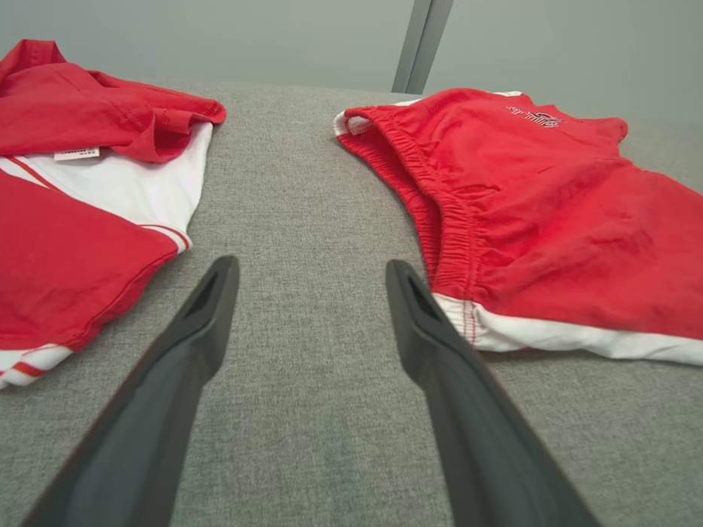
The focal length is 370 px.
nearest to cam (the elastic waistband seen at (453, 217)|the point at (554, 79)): elastic waistband seen at (453, 217)
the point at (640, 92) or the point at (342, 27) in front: point at (342, 27)
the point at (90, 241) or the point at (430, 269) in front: point at (90, 241)
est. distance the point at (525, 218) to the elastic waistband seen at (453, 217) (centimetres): 4
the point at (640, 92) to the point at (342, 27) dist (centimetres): 62
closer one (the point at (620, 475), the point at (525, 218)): point at (620, 475)
